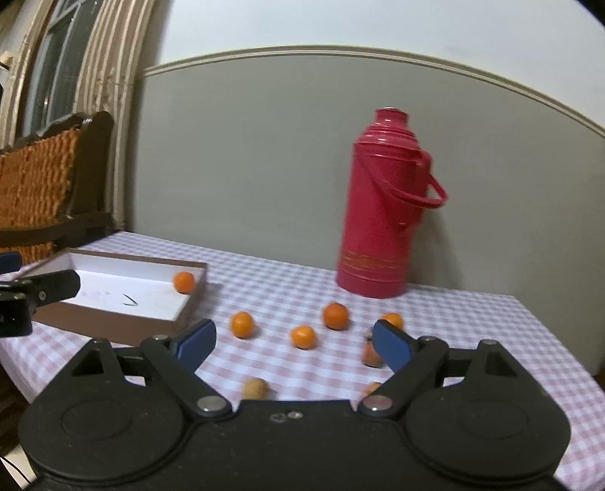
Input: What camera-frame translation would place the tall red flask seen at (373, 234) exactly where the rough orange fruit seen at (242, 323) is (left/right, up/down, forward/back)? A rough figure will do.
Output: 8 inches left / 5 inches down / 6 inches back
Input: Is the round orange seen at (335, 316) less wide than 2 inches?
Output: yes
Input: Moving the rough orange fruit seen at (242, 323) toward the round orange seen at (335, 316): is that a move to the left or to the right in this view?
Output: right
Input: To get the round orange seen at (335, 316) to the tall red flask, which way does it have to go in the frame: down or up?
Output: up
